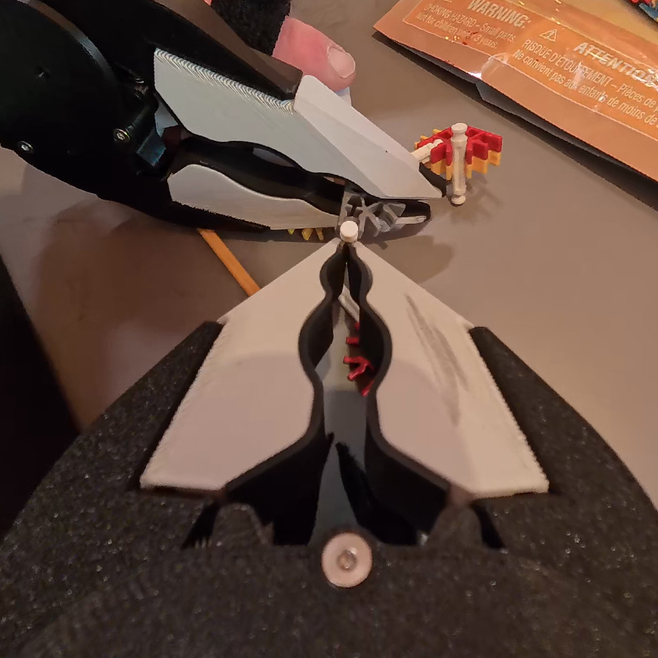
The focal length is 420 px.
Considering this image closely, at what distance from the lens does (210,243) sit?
0.186 m

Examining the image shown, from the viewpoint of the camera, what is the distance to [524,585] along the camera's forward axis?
0.051m

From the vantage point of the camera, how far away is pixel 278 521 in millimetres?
155

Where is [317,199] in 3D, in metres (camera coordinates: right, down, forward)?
(-0.004, -0.051, 0.158)

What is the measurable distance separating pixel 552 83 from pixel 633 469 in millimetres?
155

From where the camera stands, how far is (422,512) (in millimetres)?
75

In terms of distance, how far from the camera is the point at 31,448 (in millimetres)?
162

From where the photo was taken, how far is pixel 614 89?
0.159 m

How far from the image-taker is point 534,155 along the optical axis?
175 millimetres

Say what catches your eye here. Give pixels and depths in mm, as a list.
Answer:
- grey connector (370, 212): 156 mm
- table (556, 331): 156 mm
- small white rod (347, 232): 138 mm
- orange bag (638, 4): 177 mm

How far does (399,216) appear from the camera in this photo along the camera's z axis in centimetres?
16.0

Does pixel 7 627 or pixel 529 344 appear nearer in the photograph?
pixel 7 627

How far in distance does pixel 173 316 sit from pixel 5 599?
0.443 feet

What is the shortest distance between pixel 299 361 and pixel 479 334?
0.132 feet

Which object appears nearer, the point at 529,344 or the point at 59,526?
the point at 59,526

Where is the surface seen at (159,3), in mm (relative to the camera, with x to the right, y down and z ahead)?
(-43, -83, 102)

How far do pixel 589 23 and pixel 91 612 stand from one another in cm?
25.4
